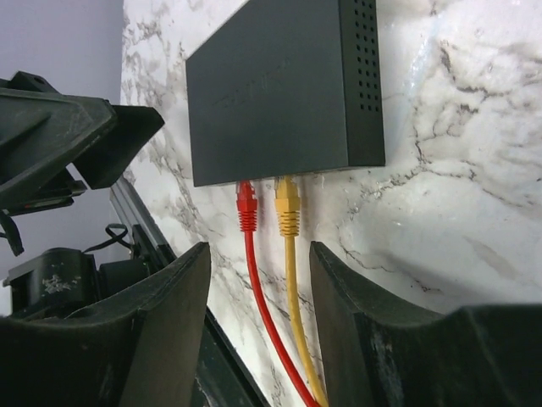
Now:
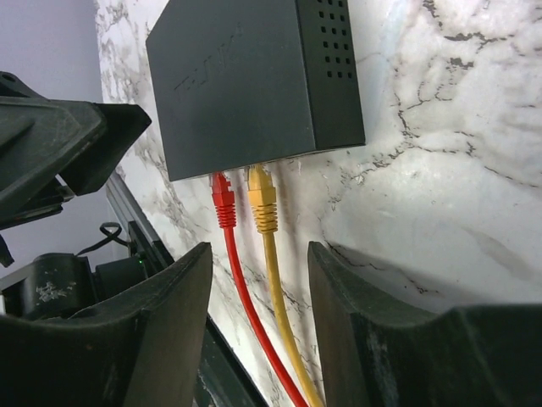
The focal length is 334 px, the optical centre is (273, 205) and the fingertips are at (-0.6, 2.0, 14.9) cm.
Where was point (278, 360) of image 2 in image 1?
[287, 357]
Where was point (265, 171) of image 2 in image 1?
[292, 182]
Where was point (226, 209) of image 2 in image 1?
[249, 214]
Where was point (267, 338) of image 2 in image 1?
[277, 336]
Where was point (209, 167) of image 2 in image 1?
[240, 176]
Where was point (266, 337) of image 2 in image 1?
[277, 335]
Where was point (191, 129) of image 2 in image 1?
[225, 141]
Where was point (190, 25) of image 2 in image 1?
[237, 52]
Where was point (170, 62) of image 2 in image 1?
[210, 81]
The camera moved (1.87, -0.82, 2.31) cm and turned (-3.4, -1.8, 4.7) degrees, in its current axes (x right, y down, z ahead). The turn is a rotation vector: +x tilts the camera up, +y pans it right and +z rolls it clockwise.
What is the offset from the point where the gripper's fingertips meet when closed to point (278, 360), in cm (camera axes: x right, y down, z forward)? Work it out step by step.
Same point in image 1: (287, 357)
Lens distortion: small
Without the rotation = (287, 357) rotated by (3.4, 1.8, -4.7) degrees = (308, 332)
Parallax in x = 308 - 278 = 30 px
Pixels from centre = 308 - 273 = 35 px
Depth = (focal length * move right - pixels from centre * move ahead) / parallax = (334 * 1.87 - 35 * 2.31) / 30 = (624.58 - 80.85) / 30 = 543.73 / 30 = 18.1 cm
Right of the camera = (x - centre x) * depth / focal length = (278 - 273) * 18.1 / 334 = 0.3 cm
Down from the camera = (y - centre y) * depth / focal length = (360 - 205) * 18.1 / 334 = 8.4 cm
From the fingertips = (right, down, depth) - fingertips = (0.3, 8.4, 18.1) - (-0.6, 2.0, 14.9) = (0.9, 6.4, 3.2) cm
Between the fingers? no
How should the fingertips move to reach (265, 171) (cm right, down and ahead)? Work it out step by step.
Same point in image 1: (292, 182)
Lens distortion: small
Without the rotation = (292, 182) rotated by (3.4, 1.8, -4.7) degrees = (300, 160)
Parallax in x = 300 - 265 = 35 px
Pixels from centre = 300 - 273 = 27 px
Depth = (focal length * move right - pixels from centre * move ahead) / parallax = (334 * 1.87 - 27 * 2.31) / 35 = (624.58 - 62.37) / 35 = 562.21 / 35 = 16.1 cm
Right of the camera = (x - centre x) * depth / focal length = (265 - 273) * 16.1 / 334 = -0.4 cm
Down from the camera = (y - centre y) * depth / focal length = (171 - 205) * 16.1 / 334 = -1.6 cm
From the fingertips = (right, down, depth) - fingertips = (-0.4, -1.6, 16.1) - (-0.6, 2.0, 14.9) = (0.2, -3.6, 1.2) cm
Between the fingers? no
